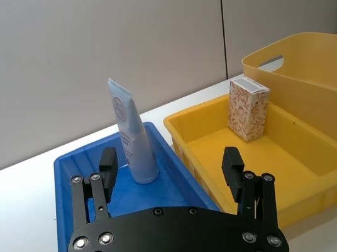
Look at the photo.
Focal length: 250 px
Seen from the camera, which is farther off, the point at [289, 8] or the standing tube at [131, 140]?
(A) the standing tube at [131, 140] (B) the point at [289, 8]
B

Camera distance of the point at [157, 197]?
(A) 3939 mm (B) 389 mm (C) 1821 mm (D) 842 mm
B

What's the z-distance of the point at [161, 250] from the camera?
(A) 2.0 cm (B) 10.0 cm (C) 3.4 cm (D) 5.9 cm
B

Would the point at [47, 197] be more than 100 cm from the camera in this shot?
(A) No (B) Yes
A

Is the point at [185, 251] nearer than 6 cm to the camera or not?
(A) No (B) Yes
A

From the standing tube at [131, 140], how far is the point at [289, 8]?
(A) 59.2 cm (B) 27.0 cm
A

